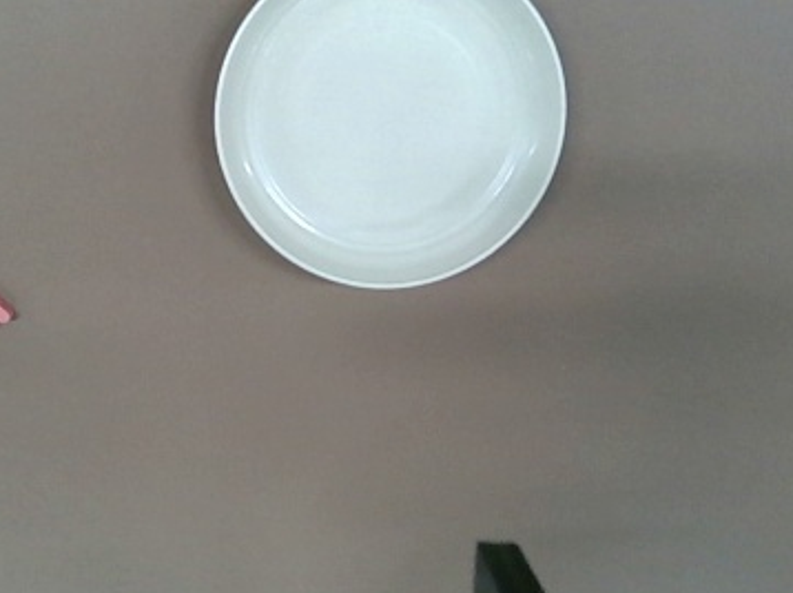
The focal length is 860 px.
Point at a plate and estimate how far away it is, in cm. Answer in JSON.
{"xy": [393, 111], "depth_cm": 50.1}
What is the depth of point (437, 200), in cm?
51.6
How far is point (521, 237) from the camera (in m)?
0.528
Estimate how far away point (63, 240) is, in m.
0.527
